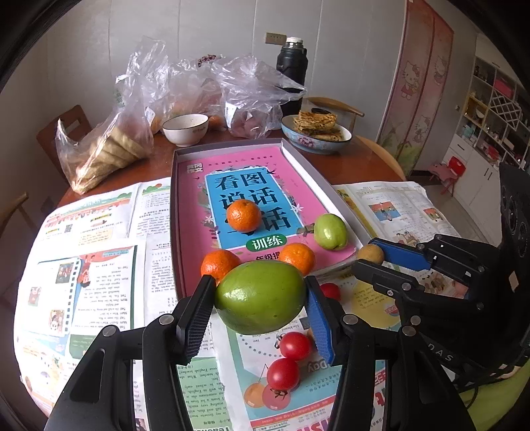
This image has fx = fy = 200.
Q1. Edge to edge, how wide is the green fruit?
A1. 51 mm

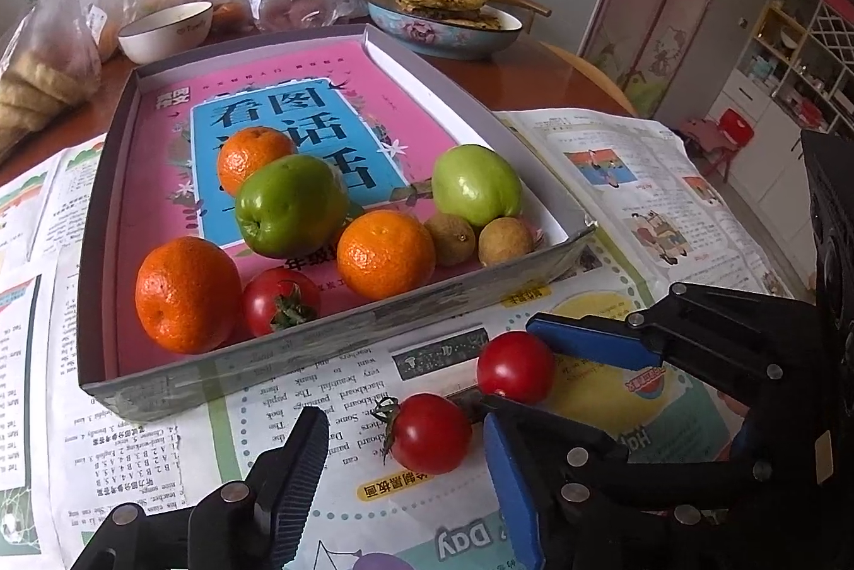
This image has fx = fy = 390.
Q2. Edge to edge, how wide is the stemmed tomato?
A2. 30 mm

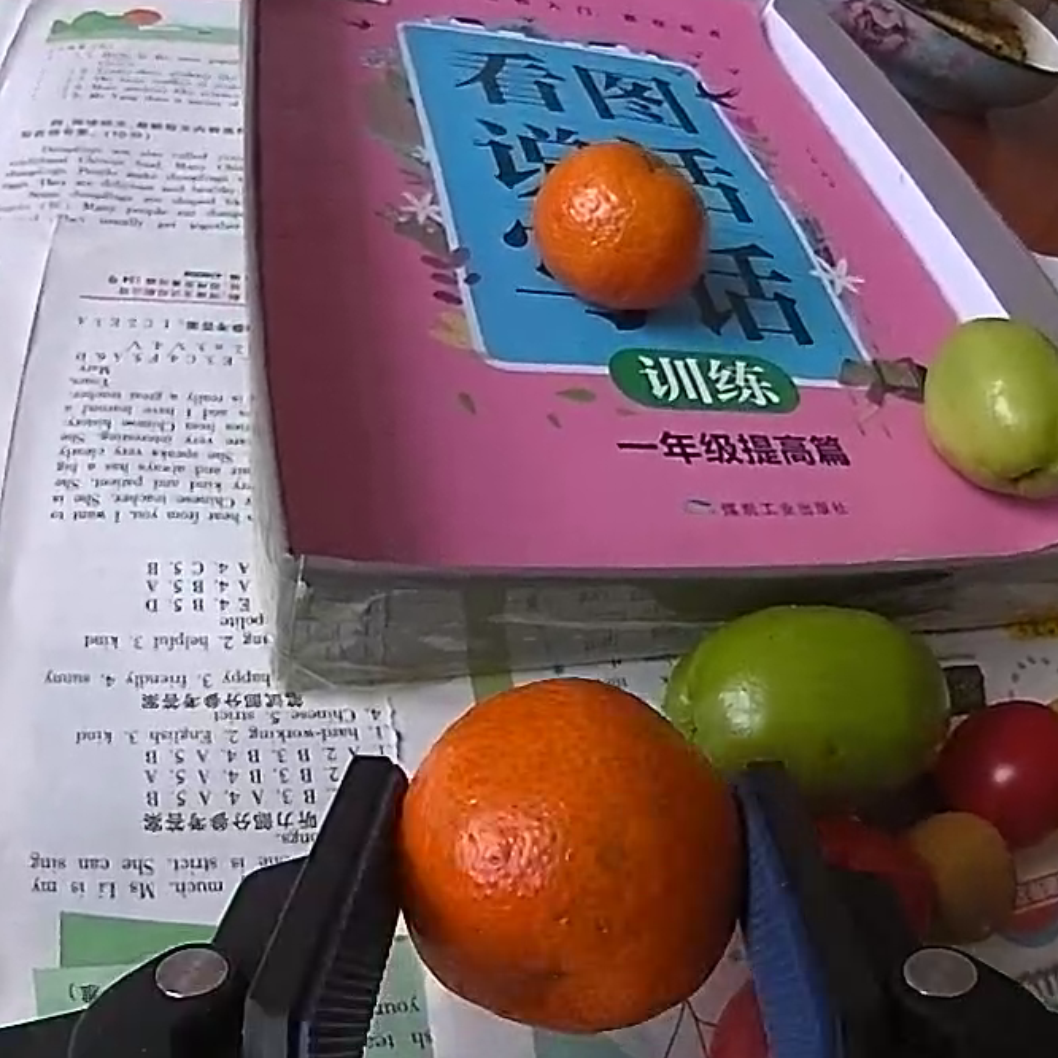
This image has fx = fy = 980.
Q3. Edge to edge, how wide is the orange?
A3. 38 mm

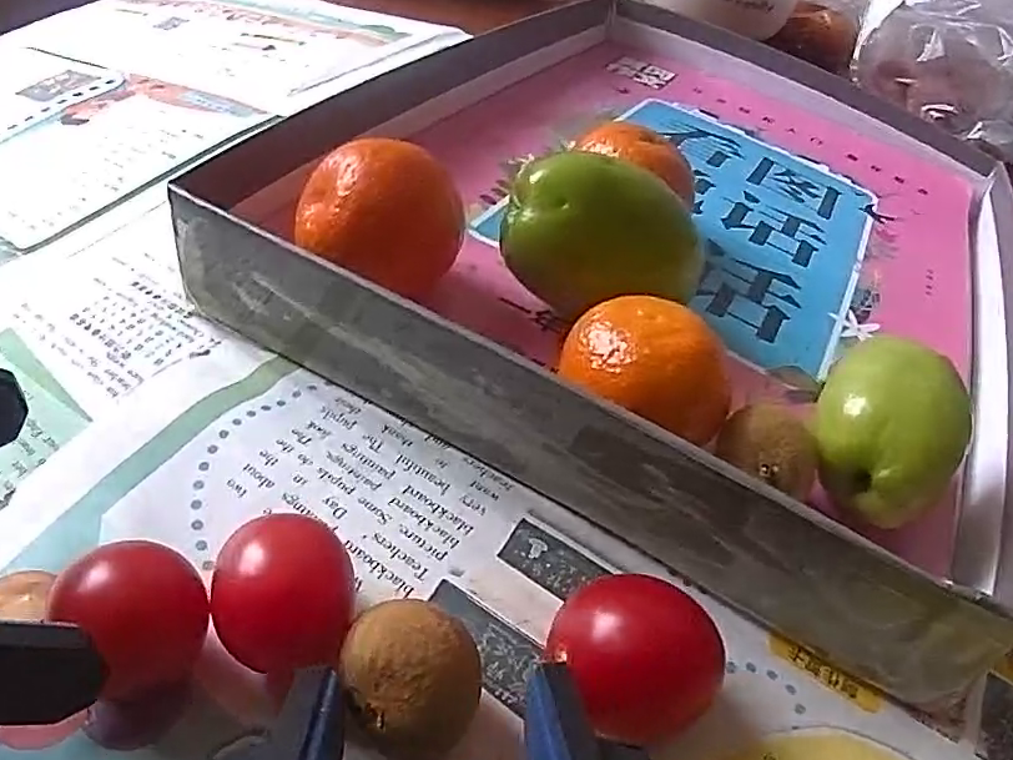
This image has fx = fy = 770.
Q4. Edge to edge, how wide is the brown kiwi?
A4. 25 mm

